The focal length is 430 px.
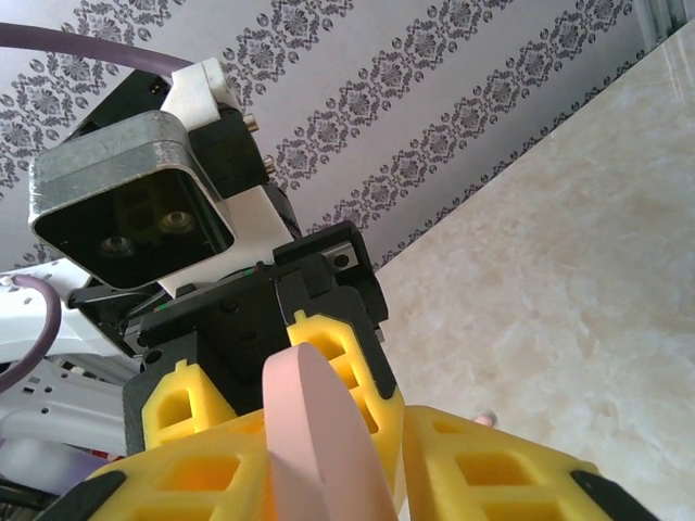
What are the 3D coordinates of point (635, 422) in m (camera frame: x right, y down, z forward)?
(0.234, 0.128, 0.344)

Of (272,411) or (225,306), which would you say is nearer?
(272,411)

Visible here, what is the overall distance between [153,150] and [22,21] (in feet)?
1.83

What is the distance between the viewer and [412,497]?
0.277 ft

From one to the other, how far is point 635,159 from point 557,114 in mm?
223

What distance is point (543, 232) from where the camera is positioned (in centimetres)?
52.3

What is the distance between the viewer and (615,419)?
1.163ft

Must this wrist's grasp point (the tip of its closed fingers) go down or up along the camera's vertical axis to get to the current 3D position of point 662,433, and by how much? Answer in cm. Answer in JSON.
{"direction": "down", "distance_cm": 9.6}

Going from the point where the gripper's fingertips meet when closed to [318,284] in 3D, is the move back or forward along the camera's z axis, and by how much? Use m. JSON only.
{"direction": "forward", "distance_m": 0.049}

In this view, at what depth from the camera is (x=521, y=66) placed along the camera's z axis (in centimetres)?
63.7

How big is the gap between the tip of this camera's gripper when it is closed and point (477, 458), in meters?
0.03

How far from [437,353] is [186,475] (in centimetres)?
47.0

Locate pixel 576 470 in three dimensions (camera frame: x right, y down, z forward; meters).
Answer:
(0.034, 0.031, 0.064)

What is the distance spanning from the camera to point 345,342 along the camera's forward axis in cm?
12.8

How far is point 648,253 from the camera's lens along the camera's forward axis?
423 mm

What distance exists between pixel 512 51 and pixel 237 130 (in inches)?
25.10

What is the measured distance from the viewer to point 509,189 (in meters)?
0.61

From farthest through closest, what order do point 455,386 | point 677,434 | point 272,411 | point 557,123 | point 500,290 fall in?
point 557,123 → point 500,290 → point 455,386 → point 677,434 → point 272,411

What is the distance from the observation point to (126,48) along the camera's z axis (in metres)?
0.14

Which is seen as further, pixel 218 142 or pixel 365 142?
pixel 365 142

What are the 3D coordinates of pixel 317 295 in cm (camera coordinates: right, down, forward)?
(-1.0, 1.0, 14.0)

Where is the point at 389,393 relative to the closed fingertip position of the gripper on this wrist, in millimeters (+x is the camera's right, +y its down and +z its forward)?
(11, 0, 24)

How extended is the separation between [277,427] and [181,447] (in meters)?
0.02

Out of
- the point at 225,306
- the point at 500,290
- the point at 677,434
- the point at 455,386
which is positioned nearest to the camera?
the point at 225,306

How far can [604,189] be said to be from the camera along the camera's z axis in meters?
0.50

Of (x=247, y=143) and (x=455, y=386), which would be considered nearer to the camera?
(x=247, y=143)

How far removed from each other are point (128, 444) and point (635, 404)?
15.16 inches
